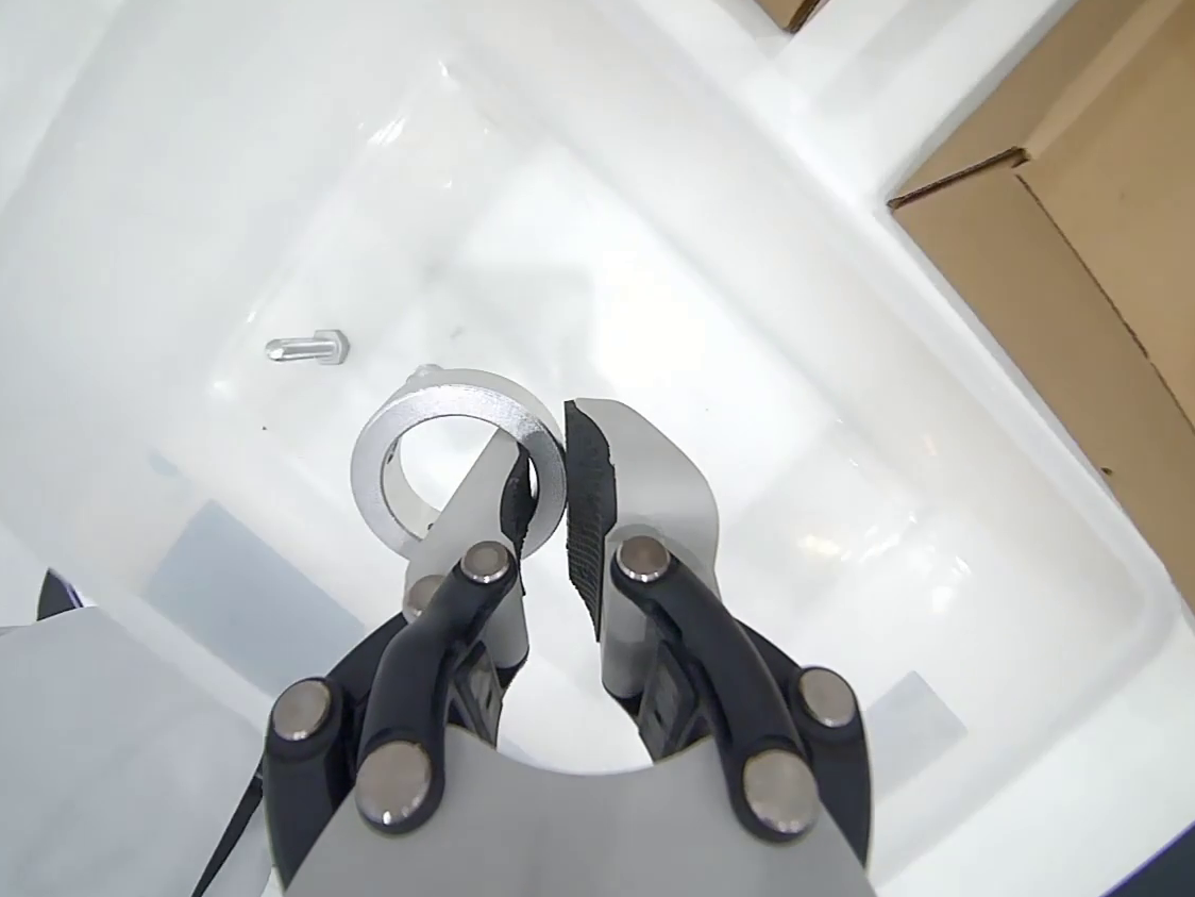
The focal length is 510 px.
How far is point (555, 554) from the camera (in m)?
0.225
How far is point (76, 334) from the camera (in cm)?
20.6
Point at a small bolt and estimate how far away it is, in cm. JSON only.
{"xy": [307, 351], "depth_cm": 18.5}
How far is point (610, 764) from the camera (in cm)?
24.9
